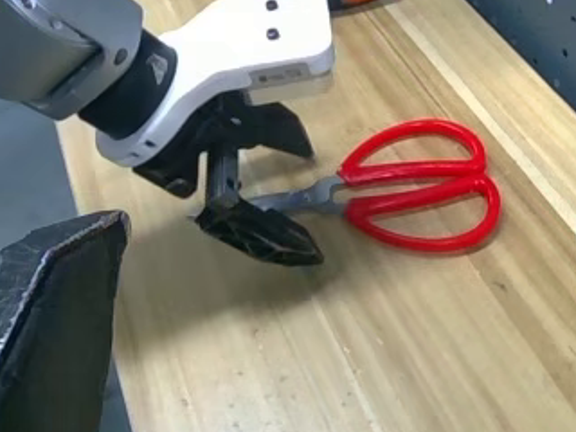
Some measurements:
Estimate depth: the spot at [134, 137]. Give it in cm. A rough figure will do.
Answer:
31 centimeters
How far does the camera sit from the spot at [137, 389]? Give it in cm. A rough figure will do.
Answer:
32 centimeters
Of the spot at [6, 49] and the spot at [362, 355], which one is farther from the camera?
Answer:
The spot at [362, 355]
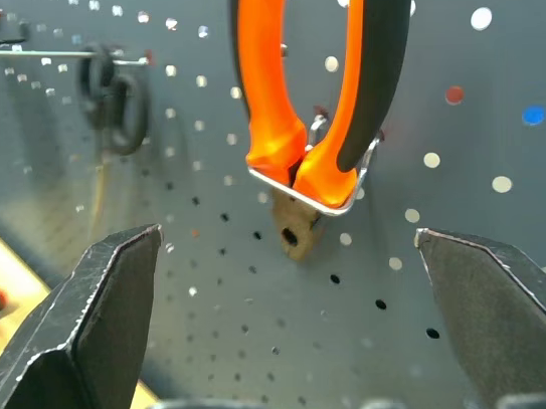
Estimate depth: the spot at [316, 60]. Give it in cm. A rough figure will do.
Answer:
16 centimeters
How far does the camera sit from the spot at [245, 327]? Give it in cm. A rough figure will do.
Answer:
25 centimeters
Of the spot at [209, 258] and the spot at [525, 132], which one is farther from the camera?
Answer:
The spot at [209, 258]
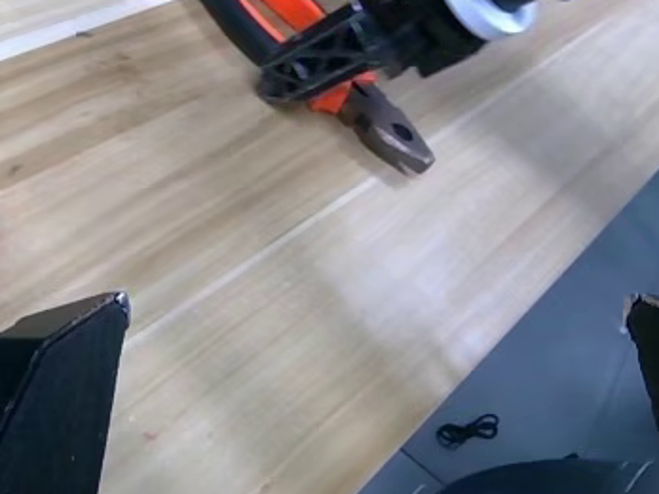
Estimate depth: the spot at [376, 56]. Give it in cm. A rough figure will do.
Answer:
34 centimeters
How far does the camera sit from the spot at [95, 420]? Give it in cm. A rough figure will do.
Answer:
9 centimeters
Of the spot at [540, 263] and the spot at [166, 474], which one is farther from the camera?
Answer:
The spot at [540, 263]
